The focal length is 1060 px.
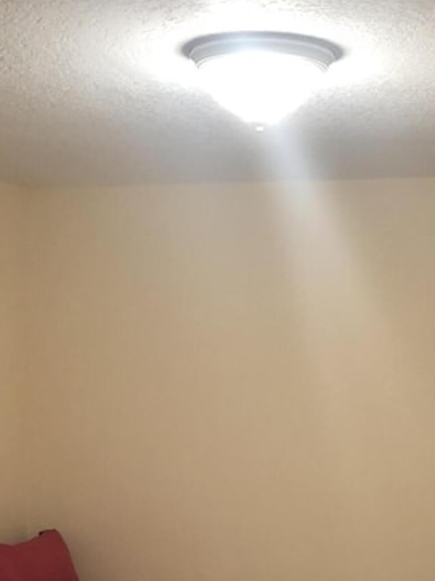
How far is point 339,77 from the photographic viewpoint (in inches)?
99.3

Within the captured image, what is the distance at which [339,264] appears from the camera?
4.08 m

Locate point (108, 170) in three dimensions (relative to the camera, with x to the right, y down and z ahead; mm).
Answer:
(-397, -431, 3960)

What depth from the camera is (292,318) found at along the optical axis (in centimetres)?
411

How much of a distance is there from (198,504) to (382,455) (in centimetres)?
77

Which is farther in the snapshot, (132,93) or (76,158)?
(76,158)

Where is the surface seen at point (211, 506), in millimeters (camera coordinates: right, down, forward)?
(-26, 857, 4166)

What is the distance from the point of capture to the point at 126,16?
206 cm

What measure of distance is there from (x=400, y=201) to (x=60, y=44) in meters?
2.02

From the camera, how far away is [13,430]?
4.31m

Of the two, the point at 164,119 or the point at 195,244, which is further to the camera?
the point at 195,244

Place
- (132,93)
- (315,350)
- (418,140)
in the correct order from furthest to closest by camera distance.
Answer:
(315,350), (418,140), (132,93)

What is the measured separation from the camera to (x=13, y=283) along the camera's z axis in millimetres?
4348

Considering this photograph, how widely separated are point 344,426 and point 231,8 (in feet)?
7.62

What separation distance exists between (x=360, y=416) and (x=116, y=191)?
133 centimetres

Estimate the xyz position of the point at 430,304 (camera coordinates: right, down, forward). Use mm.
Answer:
(798, 52, 3968)

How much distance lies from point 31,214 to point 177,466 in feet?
3.90

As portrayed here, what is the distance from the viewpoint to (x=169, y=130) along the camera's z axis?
3191 mm

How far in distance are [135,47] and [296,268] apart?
1945 millimetres

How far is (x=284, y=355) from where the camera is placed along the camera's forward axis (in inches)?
162

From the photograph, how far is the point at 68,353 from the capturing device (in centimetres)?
436

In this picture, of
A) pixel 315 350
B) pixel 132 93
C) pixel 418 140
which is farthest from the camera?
pixel 315 350
